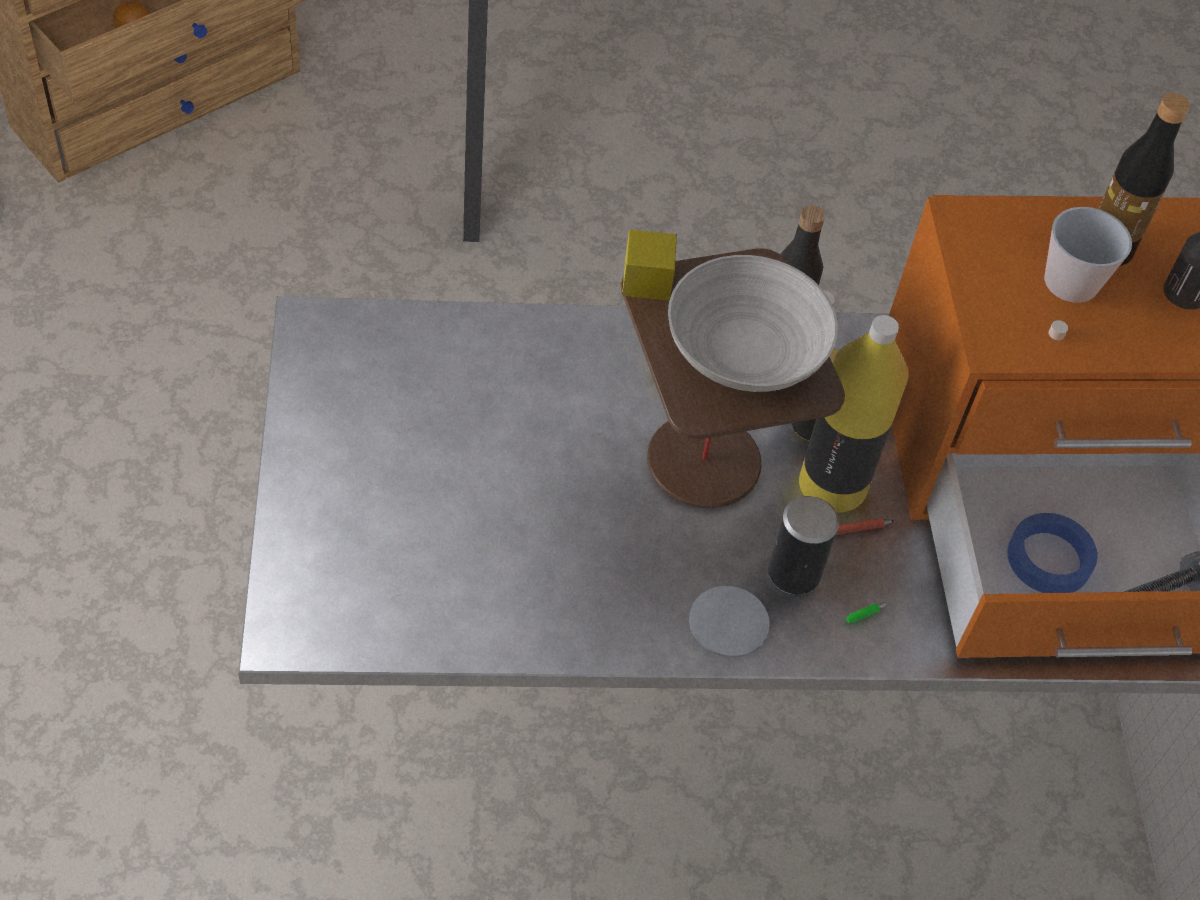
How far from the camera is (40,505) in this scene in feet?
10.287

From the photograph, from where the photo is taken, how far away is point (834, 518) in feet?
6.644

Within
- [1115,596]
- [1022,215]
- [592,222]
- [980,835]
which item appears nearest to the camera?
[1115,596]

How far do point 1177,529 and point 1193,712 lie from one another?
680 millimetres

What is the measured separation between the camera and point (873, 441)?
206.4 centimetres

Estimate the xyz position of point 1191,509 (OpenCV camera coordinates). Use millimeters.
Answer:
(746, 75, 2198)

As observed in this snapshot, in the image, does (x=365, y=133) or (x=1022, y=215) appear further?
(x=365, y=133)

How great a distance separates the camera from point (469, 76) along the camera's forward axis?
3.229m

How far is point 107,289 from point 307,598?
5.279 ft

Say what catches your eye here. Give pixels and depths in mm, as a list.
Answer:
- bowl (752, 322): 2023 mm
- plug (865, 612): 2084 mm

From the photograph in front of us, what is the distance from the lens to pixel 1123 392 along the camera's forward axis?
1974mm

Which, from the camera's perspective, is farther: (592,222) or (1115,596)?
(592,222)

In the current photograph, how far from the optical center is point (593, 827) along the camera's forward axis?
2856mm

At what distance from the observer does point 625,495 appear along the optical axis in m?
2.169

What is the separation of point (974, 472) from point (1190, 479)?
0.886 ft

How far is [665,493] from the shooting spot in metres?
2.176

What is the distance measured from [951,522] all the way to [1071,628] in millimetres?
186

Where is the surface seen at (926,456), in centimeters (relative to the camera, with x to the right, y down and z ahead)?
(39.6, 0.8, 211.4)
